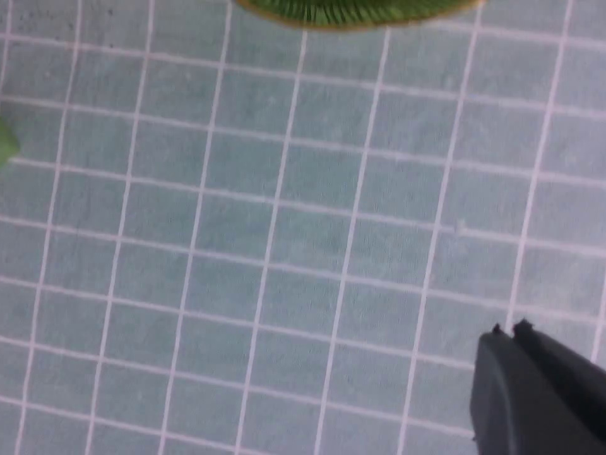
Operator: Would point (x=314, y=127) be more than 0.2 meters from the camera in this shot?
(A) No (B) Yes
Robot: B
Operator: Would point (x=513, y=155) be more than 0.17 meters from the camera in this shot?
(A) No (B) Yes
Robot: B
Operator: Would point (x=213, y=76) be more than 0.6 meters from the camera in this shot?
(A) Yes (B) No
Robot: B
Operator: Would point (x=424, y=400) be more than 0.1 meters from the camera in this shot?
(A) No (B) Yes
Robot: B
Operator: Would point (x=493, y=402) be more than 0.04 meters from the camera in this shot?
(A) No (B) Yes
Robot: B
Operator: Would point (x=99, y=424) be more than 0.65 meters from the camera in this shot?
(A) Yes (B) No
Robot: B
